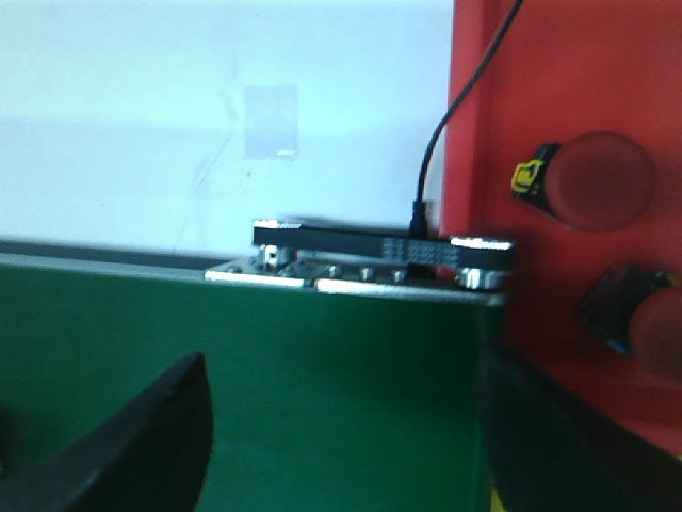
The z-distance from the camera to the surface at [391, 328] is 21.5 centimetres.
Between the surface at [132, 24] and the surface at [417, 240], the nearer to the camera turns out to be the surface at [417, 240].
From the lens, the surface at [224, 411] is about 22.9 centimetres away.
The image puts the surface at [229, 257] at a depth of 29.6 centimetres.
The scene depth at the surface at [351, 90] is 28.2 centimetres.
